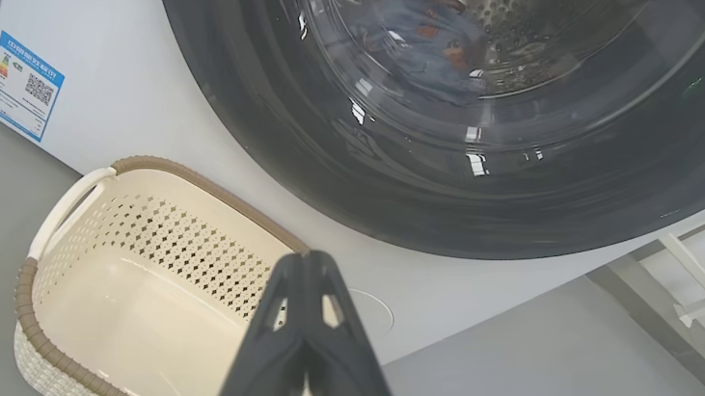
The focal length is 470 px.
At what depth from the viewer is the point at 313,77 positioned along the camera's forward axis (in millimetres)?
363

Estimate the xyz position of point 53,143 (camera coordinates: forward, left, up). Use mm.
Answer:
(467, 315, 57)

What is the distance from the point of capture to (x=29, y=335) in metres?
0.287

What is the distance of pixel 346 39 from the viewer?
394 millimetres

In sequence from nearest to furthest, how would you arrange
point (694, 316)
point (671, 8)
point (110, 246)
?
1. point (671, 8)
2. point (110, 246)
3. point (694, 316)

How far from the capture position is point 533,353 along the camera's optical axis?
987mm

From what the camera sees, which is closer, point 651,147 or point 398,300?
point 651,147

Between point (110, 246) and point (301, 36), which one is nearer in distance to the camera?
point (301, 36)

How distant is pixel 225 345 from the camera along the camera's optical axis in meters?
0.525

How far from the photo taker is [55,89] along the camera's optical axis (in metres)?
0.424

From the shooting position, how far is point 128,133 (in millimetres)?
446

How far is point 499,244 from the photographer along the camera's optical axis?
0.411 metres

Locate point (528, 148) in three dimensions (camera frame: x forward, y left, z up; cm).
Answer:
(39.5, -14.4, 4.0)

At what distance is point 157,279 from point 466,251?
334 millimetres

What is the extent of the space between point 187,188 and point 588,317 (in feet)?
3.918

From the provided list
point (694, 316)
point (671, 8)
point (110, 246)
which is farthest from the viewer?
point (694, 316)

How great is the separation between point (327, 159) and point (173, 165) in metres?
0.161

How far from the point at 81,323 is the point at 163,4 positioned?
1.024 ft

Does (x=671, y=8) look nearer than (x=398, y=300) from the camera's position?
Yes

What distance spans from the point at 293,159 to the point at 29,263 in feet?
0.687

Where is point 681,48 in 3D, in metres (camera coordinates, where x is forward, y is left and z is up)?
(0.335, -0.229, 0.104)

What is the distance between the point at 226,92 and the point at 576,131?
27.9 cm

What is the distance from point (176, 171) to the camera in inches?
17.53
